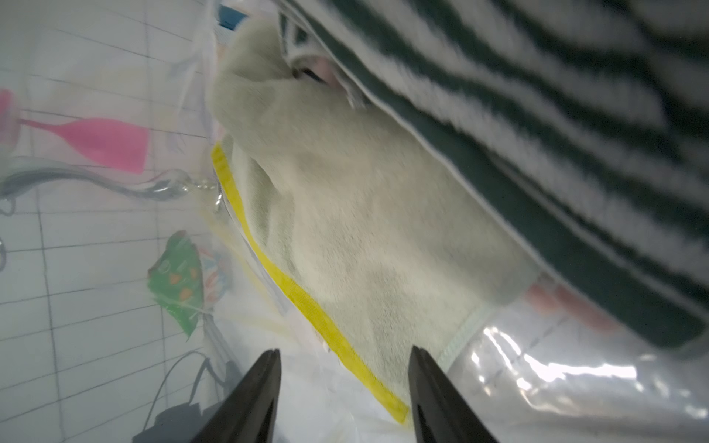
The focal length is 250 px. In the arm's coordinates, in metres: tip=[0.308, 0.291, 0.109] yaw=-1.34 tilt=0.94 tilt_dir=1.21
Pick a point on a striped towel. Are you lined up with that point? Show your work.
Striped towel: pixel (483, 86)
Where the gripper would land if lowered vertically: (438, 318)
Gap right in the picture ≈ 0.031 m
Gap up in the picture ≈ 0.103 m
Picture right, in the arm's axes = (cos(yaw), sin(yaw)) = (cos(-1.34), sin(-1.34)) = (0.229, -0.973)
Picture up, in the arm's axes = (-sin(yaw), cos(yaw)) = (0.973, 0.229)
Move = gap right × picture right + gap up × picture up = 0.031 × (0.229, -0.973) + 0.103 × (0.973, 0.229) = (0.107, -0.007) m
Goal = tip + move = (0.308, 0.291) + (0.107, -0.007) = (0.415, 0.284) m
Length of the move = √(0.107² + (-0.007)²) = 0.107 m
Lined up (within 0.02 m)? 0.107 ≥ 0.02, so no
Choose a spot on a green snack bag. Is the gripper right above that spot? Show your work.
Green snack bag: pixel (175, 272)
Where the gripper would land if lowered vertically: (438, 318)
Gap right in the picture ≈ -0.403 m
Gap up in the picture ≈ -0.027 m (measured parallel to the ground, though from here the point appears above the landing spot)
Picture right, in the arm's axes = (cos(yaw), sin(yaw)) = (cos(-1.34), sin(-1.34)) = (0.229, -0.973)
Picture up, in the arm's axes = (-sin(yaw), cos(yaw)) = (0.973, 0.229)
Move = gap right × picture right + gap up × picture up = -0.403 × (0.229, -0.973) + (-0.027) × (0.973, 0.229) = (-0.119, 0.386) m
Goal = tip + move = (0.308, 0.291) + (-0.119, 0.386) = (0.189, 0.677) m
Length of the move = √((-0.119)² + 0.386²) = 0.404 m
Lined up (within 0.02 m)? 0.404 ≥ 0.02, so no
